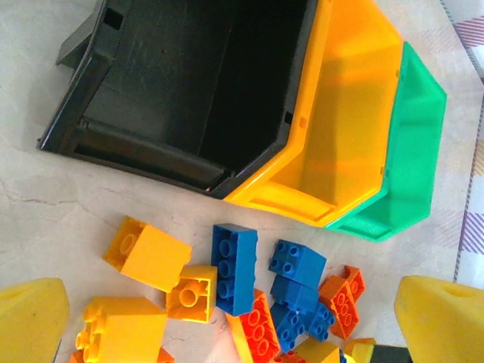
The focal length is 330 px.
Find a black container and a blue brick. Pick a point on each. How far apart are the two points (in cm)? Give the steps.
Black container: pixel (191, 68), depth ≈ 24.3 cm
Blue brick: pixel (235, 268), depth ≈ 24.6 cm
Gap across the image ≈ 15.3 cm
Depth gap = 24.6 - 24.3 = 0.3 cm
Straight-line distance = sqrt(gap across the image^2 + depth gap^2) = sqrt(15.3^2 + 0.3^2) = 15.3 cm
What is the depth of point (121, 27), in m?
0.13
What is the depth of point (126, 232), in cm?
21.3
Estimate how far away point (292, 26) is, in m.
0.21
